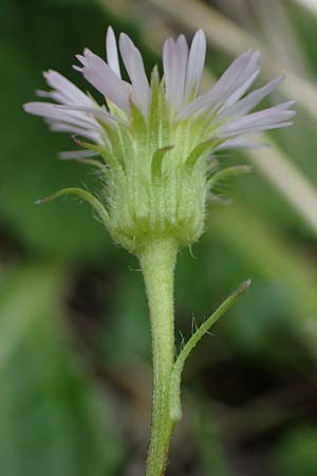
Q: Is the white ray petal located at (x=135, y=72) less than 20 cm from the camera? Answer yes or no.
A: yes
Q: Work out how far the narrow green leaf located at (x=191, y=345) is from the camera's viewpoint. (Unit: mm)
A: 94 mm
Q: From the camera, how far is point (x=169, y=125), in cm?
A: 10.4 cm
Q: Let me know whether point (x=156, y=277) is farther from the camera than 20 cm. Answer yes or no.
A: no
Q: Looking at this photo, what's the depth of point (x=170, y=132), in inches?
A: 4.1 in
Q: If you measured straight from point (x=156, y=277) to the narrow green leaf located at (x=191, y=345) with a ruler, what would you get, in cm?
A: 0.9 cm
